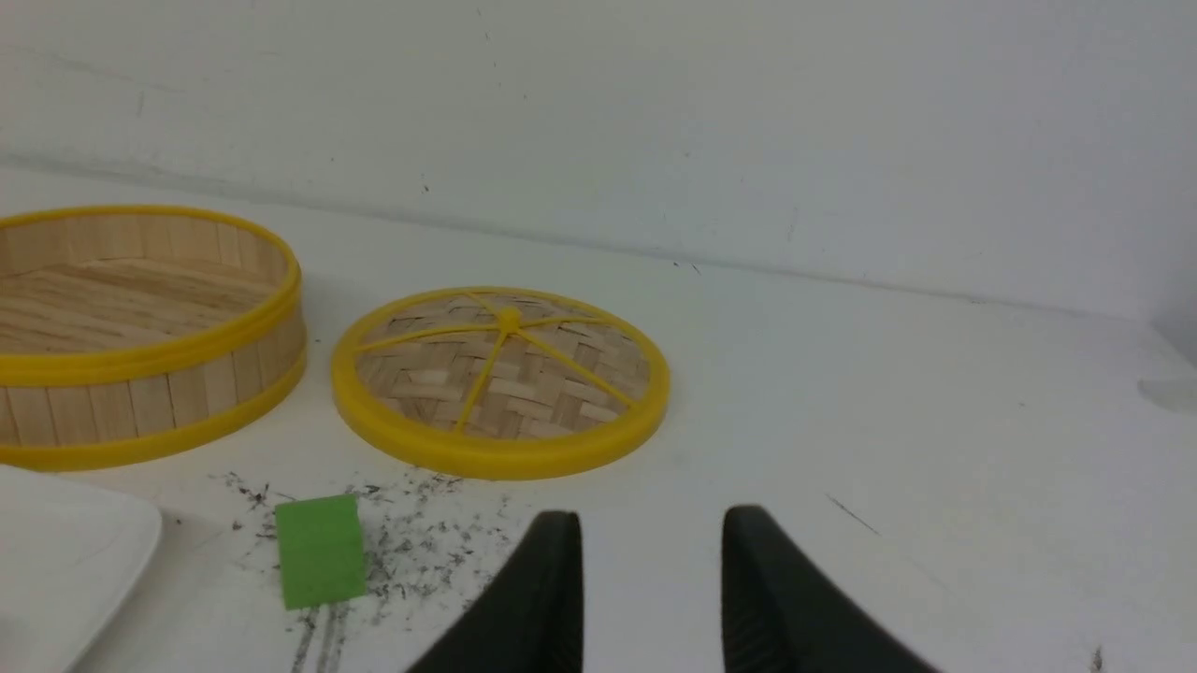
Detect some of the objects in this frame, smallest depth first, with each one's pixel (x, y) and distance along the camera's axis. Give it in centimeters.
1. green block: [320, 540]; 37.7 cm
2. white plate: [71, 553]; 38.6 cm
3. yellow woven bamboo lid: [505, 383]; 52.0 cm
4. bamboo steamer basket: [129, 334]; 52.5 cm

